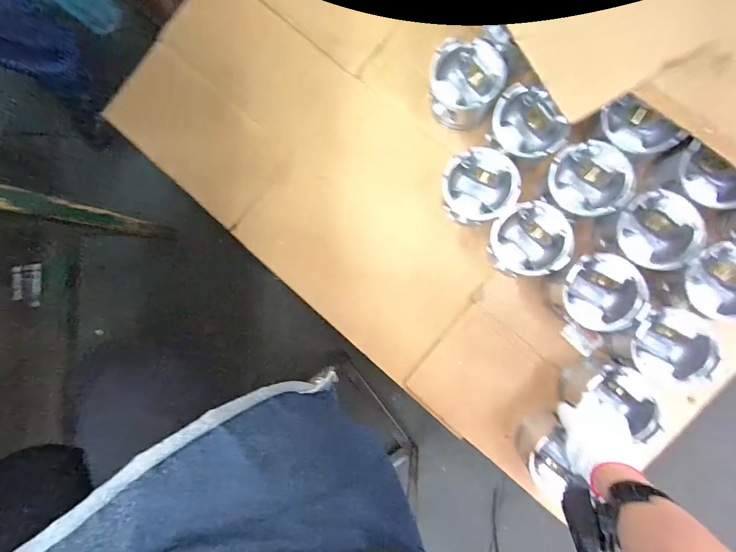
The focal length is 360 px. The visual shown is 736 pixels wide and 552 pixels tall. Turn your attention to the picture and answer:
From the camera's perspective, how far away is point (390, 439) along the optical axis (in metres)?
0.760

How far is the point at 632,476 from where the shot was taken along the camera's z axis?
404 mm

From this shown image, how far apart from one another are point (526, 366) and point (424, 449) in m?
0.317

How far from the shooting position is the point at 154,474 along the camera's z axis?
321 millimetres

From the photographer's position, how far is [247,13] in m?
0.670

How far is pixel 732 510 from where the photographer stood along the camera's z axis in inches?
24.63

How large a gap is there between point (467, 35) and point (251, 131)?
429 mm

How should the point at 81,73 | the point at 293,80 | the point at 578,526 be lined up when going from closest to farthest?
the point at 578,526 → the point at 293,80 → the point at 81,73

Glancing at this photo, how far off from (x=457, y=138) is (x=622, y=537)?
1.854ft

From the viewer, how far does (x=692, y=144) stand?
0.490 metres

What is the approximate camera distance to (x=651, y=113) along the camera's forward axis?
0.531 m

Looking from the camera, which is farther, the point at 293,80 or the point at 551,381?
the point at 293,80

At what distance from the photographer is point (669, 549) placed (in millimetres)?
299

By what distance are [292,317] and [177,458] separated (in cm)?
50.6

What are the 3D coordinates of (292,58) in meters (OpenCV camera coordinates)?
(-0.139, -0.401, 0.656)

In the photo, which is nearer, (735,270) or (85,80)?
(735,270)

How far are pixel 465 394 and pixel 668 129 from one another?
513 mm

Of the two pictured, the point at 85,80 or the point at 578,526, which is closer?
the point at 578,526

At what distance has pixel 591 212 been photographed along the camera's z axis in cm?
53.8

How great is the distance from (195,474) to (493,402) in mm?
488

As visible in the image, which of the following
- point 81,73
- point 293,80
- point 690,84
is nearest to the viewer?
point 690,84

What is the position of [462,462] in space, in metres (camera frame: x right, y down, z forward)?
(0.201, 0.398, 0.758)

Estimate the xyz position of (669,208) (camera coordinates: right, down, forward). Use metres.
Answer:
(0.431, -0.096, 0.508)
